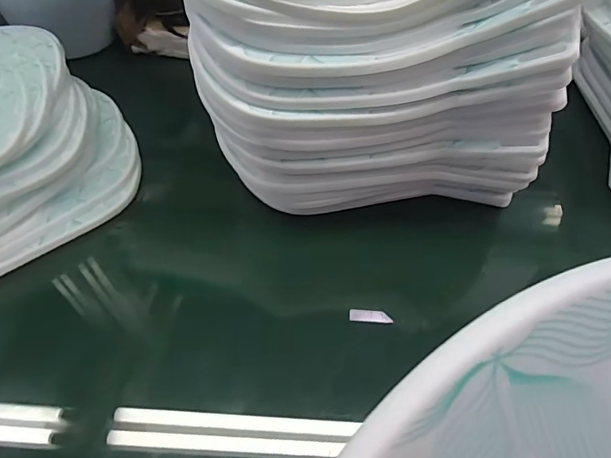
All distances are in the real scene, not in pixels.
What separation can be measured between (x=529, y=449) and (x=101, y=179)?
39.7 centimetres

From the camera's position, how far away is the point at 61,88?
389mm

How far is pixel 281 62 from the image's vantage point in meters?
0.258

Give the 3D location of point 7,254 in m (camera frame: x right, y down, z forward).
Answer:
(-0.220, 0.016, 0.375)

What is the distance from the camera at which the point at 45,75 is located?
37.8 cm

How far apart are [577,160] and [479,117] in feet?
0.978

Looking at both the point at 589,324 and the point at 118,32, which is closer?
the point at 589,324

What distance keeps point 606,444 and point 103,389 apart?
3.840 ft

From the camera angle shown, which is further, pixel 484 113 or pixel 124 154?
pixel 124 154

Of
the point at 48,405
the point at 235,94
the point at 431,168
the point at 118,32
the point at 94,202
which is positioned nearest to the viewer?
the point at 235,94

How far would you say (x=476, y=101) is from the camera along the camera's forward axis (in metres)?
0.277

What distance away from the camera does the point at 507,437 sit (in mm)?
80

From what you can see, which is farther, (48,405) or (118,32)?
(48,405)

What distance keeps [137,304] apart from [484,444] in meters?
1.060

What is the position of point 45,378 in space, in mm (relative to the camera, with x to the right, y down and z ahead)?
(-518, 296, 1035)

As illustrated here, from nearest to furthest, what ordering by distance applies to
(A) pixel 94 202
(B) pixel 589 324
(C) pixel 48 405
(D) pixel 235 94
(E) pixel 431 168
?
1. (B) pixel 589 324
2. (D) pixel 235 94
3. (E) pixel 431 168
4. (A) pixel 94 202
5. (C) pixel 48 405

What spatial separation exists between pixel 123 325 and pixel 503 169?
921mm

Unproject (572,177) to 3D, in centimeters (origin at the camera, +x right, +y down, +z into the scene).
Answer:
(32.6, -6.3, 51.8)

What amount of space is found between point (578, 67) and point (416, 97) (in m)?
0.330

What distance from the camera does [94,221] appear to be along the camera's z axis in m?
0.398

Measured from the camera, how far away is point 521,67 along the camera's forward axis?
0.248m

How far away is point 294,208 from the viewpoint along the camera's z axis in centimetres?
38.3

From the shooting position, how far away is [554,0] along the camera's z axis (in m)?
0.220
